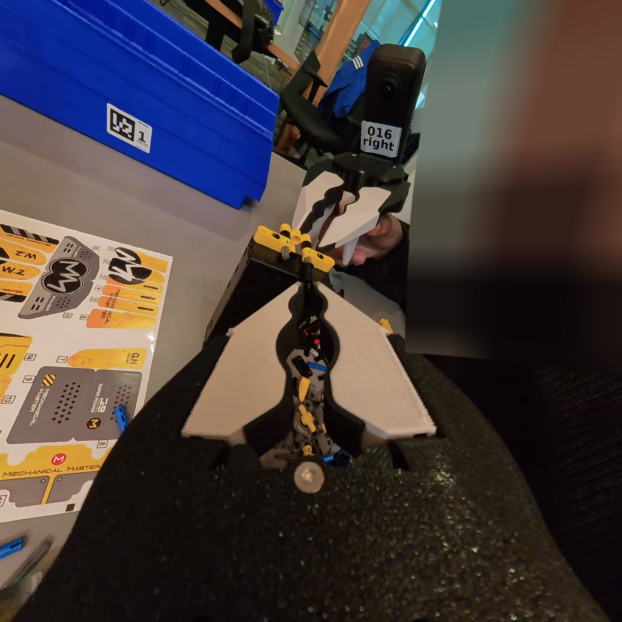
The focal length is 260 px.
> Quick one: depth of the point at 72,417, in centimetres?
about 14.7 centimetres
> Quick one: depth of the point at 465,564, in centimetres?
about 4.1 centimetres
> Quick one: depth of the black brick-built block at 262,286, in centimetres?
about 16.3 centimetres
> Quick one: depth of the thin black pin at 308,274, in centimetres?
about 15.8 centimetres
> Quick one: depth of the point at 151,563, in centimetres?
about 4.1 centimetres
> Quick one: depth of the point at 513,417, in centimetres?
about 25.3 centimetres
